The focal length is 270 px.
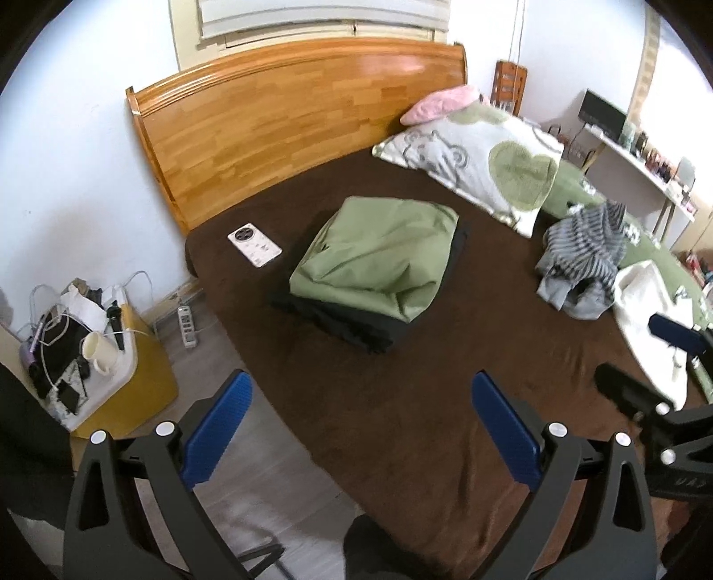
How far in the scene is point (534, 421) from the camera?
7.0cm

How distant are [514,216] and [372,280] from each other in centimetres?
58.6

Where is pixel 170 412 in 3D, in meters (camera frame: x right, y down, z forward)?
(-0.708, 0.444, 0.789)

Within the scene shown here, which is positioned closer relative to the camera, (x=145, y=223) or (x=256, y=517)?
(x=256, y=517)

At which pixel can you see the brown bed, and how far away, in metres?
[401, 424], 0.434 metres

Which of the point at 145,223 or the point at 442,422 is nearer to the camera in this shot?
the point at 442,422

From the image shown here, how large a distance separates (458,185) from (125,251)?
117.2 cm

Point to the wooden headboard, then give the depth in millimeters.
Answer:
[290,120], 722 millimeters

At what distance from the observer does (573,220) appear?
0.65 meters

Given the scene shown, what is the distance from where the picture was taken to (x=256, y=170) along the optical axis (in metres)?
0.75

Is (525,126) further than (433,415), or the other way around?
(525,126)

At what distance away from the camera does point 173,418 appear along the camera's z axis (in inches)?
30.60

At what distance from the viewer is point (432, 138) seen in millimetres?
828

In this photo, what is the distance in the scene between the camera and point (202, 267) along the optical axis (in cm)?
62.2

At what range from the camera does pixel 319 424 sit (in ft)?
1.42

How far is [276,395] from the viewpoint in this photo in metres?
0.46

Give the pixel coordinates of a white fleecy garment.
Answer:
[642,319]

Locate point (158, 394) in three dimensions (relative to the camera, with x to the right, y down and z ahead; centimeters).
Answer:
(-68.1, 34.0, 71.0)

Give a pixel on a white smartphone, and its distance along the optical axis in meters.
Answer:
(254, 245), 0.658 meters

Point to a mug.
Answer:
(98, 353)

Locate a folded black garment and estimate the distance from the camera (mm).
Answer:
(352, 325), 487 mm

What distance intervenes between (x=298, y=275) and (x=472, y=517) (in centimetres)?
54.2

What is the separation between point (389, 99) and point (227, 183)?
0.71m
